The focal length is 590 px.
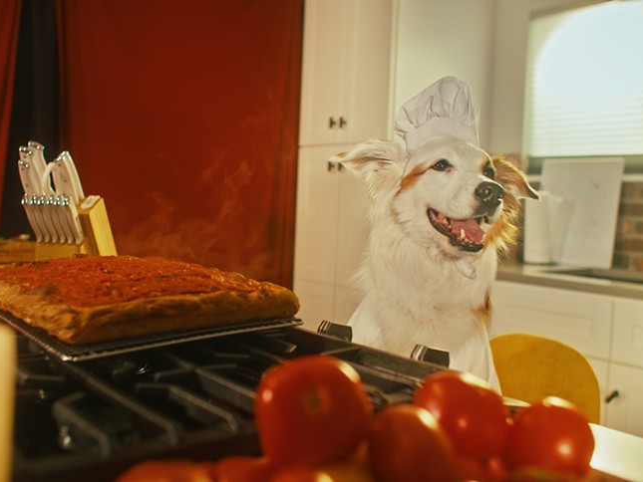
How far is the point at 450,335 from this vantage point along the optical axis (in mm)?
1981

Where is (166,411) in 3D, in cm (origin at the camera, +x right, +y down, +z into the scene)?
(-18, 20, 68)

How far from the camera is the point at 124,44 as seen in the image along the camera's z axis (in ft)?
9.93

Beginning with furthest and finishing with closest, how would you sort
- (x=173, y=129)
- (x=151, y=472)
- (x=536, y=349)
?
(x=173, y=129) → (x=536, y=349) → (x=151, y=472)

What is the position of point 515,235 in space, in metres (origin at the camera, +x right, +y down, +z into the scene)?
(0.71, -0.02, 2.19)

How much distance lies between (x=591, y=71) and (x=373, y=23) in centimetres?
124

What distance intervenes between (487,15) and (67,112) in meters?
2.28

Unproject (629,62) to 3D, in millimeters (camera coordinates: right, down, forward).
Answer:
(1603, -932, 3133)

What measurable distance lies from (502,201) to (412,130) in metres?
0.39

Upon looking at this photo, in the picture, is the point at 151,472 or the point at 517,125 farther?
the point at 517,125

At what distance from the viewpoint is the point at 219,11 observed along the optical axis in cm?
335

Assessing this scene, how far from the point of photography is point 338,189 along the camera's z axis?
10.8 feet

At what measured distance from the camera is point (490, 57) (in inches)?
141

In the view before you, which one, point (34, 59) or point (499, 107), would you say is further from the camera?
point (499, 107)

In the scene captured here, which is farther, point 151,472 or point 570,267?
point 570,267

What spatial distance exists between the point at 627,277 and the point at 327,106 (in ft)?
6.00

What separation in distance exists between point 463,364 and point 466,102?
2.85ft

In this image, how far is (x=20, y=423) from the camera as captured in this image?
612mm

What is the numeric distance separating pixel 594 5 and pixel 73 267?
3145 mm

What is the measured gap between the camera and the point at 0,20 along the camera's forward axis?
2622 millimetres

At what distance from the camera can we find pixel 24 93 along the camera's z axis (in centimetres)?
275

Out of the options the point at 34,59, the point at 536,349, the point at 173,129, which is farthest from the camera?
the point at 173,129

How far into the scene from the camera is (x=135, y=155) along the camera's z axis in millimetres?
3103
